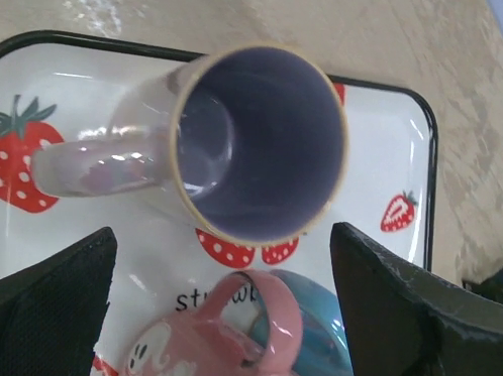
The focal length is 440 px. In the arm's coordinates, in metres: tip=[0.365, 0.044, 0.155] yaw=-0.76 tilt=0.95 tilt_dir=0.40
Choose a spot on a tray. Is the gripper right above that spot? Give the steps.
Tray: at (51, 65)
Going straight down, the gripper lands at: (204, 225)
Offset right in the image ≈ -0.045 m
Offset up in the image ≈ 0.079 m
Image right, in the arm's axes = (cos(yaw), sin(yaw)) = (cos(-0.76), sin(-0.76)) = (0.725, -0.689)
Image up, in the arm's axes = (-sin(yaw), cos(yaw)) = (0.689, 0.725)
Move = offset right · image right + offset up · image up = -0.045 · (0.725, -0.689) + 0.079 · (0.689, 0.725) = (0.022, 0.088) m
New position = tip + move = (0.365, 0.044) + (0.022, 0.088) = (0.387, 0.132) m
Distance to move = √(0.022² + 0.088²) = 0.091 m
Lined up (within 0.02 m)? 0.091 ≥ 0.02, so no
